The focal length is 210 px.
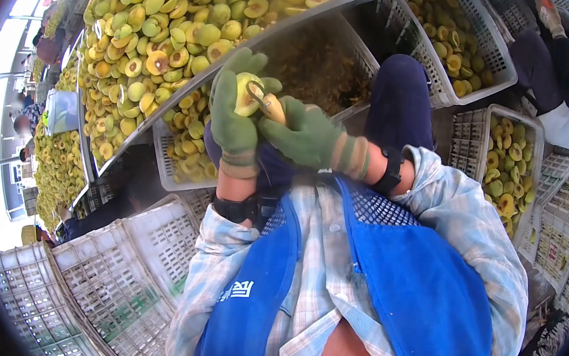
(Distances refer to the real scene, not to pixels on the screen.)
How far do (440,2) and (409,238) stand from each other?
2.773ft

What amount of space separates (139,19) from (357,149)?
59.1cm

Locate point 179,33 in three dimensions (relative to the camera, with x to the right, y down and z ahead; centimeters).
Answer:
(-26.3, -34.6, 38.2)

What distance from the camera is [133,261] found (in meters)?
0.462

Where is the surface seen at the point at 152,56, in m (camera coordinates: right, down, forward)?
(-0.337, -0.294, 0.391)

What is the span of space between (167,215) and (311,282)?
62.4cm

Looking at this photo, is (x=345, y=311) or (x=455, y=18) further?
(x=455, y=18)

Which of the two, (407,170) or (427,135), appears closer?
(407,170)

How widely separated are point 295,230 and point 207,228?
0.494 feet

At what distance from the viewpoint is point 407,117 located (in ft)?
1.070

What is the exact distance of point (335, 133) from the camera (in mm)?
241

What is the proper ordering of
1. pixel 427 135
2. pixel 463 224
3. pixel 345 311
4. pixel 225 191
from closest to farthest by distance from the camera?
pixel 345 311 → pixel 463 224 → pixel 225 191 → pixel 427 135

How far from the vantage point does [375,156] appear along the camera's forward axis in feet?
0.786

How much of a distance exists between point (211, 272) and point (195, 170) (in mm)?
544

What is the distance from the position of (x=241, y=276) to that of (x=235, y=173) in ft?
0.449

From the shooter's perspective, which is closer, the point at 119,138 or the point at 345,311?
the point at 345,311

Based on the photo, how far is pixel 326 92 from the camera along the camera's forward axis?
0.667 metres

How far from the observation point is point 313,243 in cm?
20.5

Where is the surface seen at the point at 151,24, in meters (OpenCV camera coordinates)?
(-0.349, -0.380, 0.357)

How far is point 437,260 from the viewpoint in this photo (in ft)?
0.481

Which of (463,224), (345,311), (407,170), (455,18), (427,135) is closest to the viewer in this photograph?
(345,311)

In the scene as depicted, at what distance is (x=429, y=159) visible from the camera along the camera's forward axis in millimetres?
241

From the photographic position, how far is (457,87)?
1.527 feet
